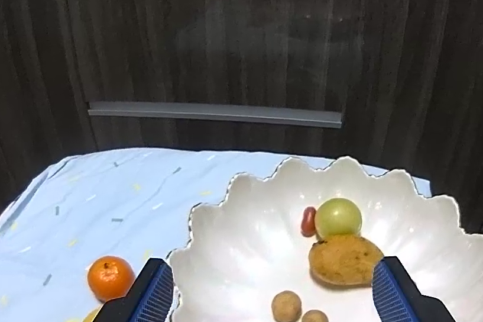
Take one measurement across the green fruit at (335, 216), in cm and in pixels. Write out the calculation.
Physical size ≈ 4.7 cm
Edges: (315, 219), (361, 214)
Apparent size = √((361 - 315)² + (219 - 214)²) = 46 px
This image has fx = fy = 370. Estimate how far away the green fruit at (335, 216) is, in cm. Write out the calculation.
Distance from the camera = focal length × physical size / apparent size = 370 × 4.7 / 46 = 37.8 cm
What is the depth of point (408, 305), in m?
0.089
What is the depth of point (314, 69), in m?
0.693
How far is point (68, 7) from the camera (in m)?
0.645
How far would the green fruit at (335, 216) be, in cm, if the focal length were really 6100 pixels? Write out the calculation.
Distance from the camera = focal length × physical size / apparent size = 6100 × 4.7 / 46 = 623.3 cm
